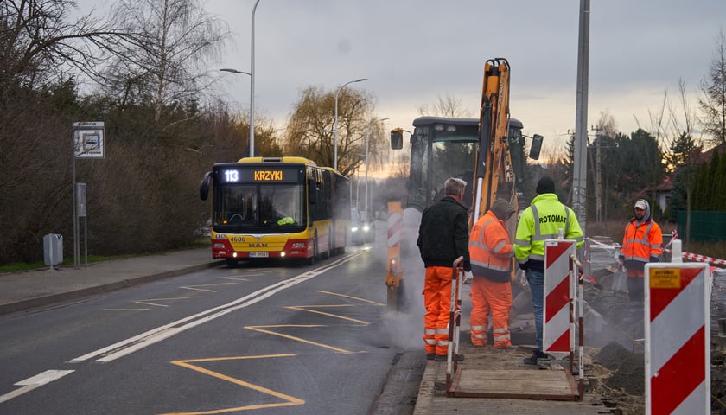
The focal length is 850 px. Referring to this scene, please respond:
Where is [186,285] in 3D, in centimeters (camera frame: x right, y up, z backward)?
(-381, -169, -1825)

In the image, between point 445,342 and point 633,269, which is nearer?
point 445,342

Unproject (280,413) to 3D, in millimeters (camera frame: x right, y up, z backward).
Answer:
(-642, -1602, -6574)

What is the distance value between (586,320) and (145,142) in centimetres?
2227

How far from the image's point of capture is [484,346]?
9.16m

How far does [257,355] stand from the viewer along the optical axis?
9141mm

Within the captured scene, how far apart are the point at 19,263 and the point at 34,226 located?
3.39ft

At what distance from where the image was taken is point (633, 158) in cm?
7094

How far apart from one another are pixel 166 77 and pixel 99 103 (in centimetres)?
818

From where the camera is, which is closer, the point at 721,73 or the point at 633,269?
the point at 633,269

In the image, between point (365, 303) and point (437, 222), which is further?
point (365, 303)

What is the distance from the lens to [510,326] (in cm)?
1071

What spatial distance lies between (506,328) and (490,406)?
2.82m

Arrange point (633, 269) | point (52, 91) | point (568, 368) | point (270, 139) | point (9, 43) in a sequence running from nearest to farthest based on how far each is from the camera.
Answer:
point (568, 368) → point (633, 269) → point (9, 43) → point (52, 91) → point (270, 139)

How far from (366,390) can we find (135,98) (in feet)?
89.2

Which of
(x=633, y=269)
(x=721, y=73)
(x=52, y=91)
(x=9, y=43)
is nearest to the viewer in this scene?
(x=633, y=269)

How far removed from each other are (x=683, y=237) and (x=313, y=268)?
20.0 metres

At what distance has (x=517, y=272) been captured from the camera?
12508mm

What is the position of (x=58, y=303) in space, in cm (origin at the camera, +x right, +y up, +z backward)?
(-531, -166, -1473)

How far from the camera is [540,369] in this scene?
25.5 ft

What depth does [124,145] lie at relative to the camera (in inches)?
1087

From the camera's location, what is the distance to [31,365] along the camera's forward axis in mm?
8508

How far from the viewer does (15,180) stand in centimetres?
1878
